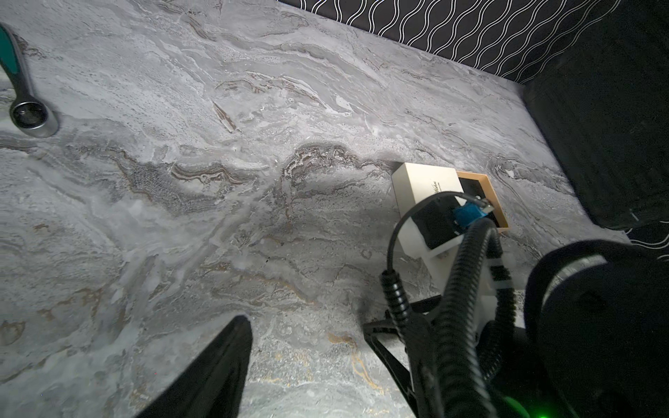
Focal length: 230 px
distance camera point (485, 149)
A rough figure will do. around 19 in
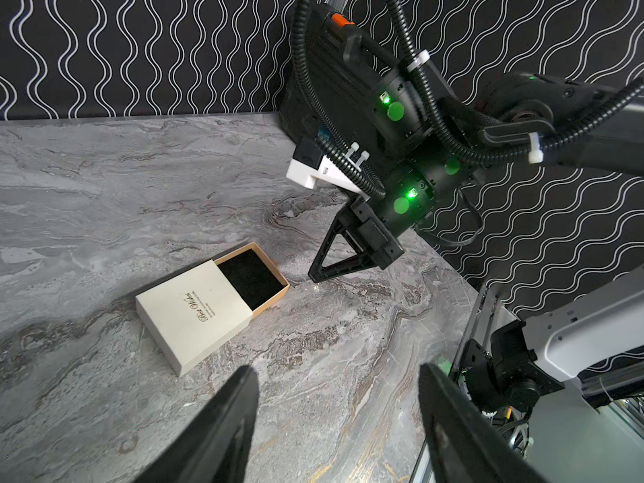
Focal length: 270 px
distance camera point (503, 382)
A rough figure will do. around 15 in
